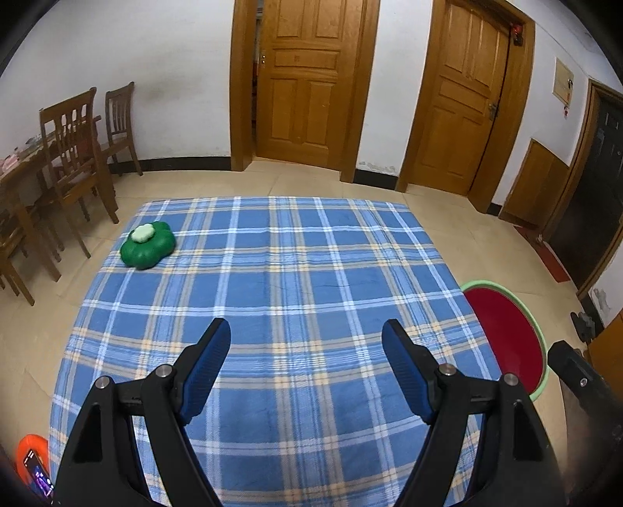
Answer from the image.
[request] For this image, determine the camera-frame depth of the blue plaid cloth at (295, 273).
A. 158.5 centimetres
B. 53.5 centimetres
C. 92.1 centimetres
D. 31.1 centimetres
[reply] D. 31.1 centimetres
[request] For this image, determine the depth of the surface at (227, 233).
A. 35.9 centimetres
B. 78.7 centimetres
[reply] A. 35.9 centimetres
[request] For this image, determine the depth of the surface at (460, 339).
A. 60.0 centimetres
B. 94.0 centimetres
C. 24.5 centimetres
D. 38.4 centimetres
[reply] C. 24.5 centimetres
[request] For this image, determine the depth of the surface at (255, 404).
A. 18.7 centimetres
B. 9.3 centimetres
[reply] A. 18.7 centimetres
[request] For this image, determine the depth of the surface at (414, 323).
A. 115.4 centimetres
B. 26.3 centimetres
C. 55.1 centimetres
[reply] B. 26.3 centimetres
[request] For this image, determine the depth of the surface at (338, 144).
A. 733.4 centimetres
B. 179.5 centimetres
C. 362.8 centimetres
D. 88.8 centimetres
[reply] B. 179.5 centimetres
